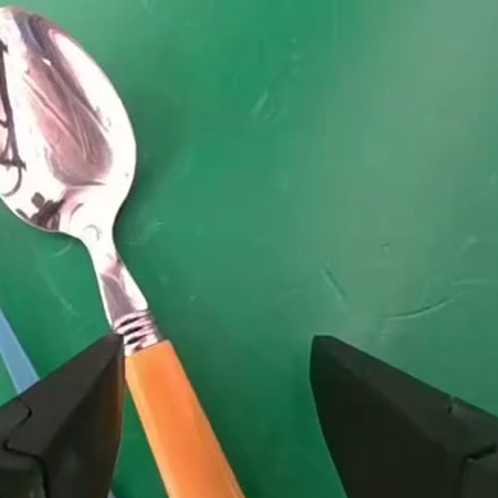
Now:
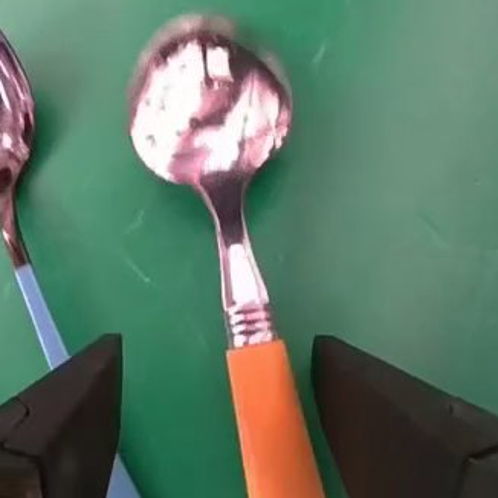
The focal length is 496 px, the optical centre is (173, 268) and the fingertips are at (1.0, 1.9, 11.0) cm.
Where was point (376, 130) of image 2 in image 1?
[295, 187]
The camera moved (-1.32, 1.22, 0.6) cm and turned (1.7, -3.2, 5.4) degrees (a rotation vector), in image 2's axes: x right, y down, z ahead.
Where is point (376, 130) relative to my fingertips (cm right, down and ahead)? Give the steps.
Match in image 1: (295, 187)
Lens distortion: small
Corrected for the turn = (295, 187) rotated by (-1.7, 3.2, -5.4) degrees = (317, 188)
Parallax in x = 317 - 376 = -59 px
Pixels from centre = 317 - 173 = 144 px
Depth = (focal length · move right - pixels from centre · move ahead) / parallax = (496 · (-1.32) - 144 · 0.6) / (-59) = (-654.72 - 86.4) / (-59) = -741.12 / (-59) = 12.6 cm
Right of the camera = (x - centre x) · depth / focal length = (376 - 173) · 12.6 / 496 = 5.2 cm
Down from the camera = (y - centre y) · depth / focal length = (130 - 268) · 12.6 / 496 = -3.5 cm
From the fingertips = (right, down, depth) - fingertips = (5.2, -3.5, 12.6) - (1.0, 1.9, 11.0) = (4.2, -5.4, 1.6) cm
Between the fingers? no
